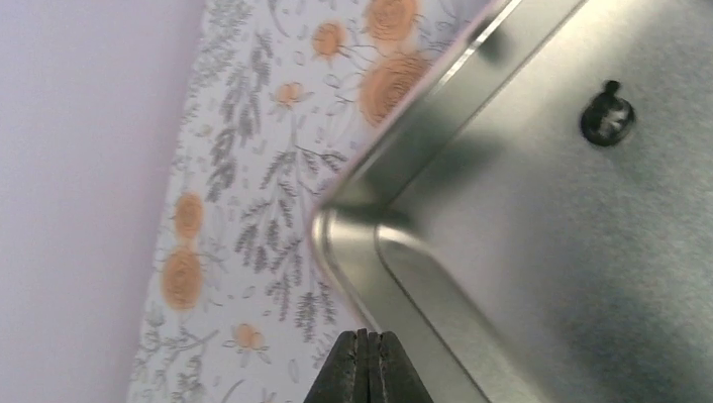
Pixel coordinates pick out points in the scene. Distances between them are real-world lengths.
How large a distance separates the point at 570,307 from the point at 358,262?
0.279 feet

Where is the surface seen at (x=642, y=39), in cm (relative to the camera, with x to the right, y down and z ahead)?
(10.4, -5.9, 15.7)

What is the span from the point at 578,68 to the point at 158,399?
0.302 m

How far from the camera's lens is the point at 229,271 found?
25.8cm

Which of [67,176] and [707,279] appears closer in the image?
[707,279]

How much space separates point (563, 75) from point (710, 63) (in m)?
0.046

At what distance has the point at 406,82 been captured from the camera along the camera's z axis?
0.208m

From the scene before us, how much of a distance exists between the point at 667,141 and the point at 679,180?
0.046 feet

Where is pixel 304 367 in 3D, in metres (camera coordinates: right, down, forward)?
(-0.027, 0.084, 0.224)

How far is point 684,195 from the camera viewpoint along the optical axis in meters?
0.146

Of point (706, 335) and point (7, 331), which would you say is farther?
point (7, 331)

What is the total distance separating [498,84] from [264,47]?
0.147 metres

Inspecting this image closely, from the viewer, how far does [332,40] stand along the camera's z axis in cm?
23.4

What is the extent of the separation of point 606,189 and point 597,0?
0.073 m

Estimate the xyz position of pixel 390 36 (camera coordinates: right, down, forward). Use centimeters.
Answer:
(1.7, -8.1, 21.5)

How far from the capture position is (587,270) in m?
0.160

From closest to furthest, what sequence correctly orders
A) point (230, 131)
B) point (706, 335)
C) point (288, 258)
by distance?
point (706, 335), point (288, 258), point (230, 131)

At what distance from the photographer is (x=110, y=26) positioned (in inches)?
9.88

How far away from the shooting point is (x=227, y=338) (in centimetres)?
25.4

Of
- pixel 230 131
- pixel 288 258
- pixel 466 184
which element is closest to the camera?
pixel 466 184

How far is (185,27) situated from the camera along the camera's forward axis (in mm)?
293

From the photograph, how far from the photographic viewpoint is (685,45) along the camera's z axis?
15.0 cm

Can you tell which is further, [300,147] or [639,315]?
[300,147]
